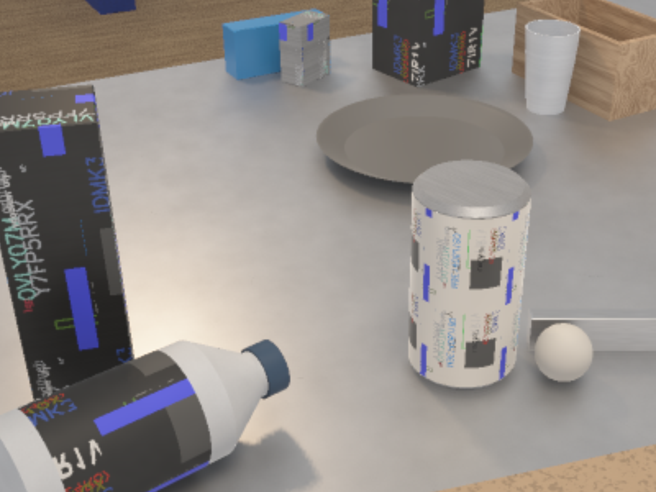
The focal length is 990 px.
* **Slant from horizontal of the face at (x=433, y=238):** 90°
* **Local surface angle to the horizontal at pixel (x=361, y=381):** 0°
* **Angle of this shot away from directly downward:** 60°
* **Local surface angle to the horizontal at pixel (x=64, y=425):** 21°
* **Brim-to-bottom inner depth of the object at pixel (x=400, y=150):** 1.2 centimetres
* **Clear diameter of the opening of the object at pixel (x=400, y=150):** 18.6 centimetres
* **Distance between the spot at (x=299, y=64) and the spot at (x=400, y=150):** 18.6 centimetres
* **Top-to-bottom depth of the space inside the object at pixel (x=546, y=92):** 7.6 centimetres
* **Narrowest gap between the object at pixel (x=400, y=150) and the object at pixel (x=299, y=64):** 9.4 centimetres
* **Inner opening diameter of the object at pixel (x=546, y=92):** 4.8 centimetres
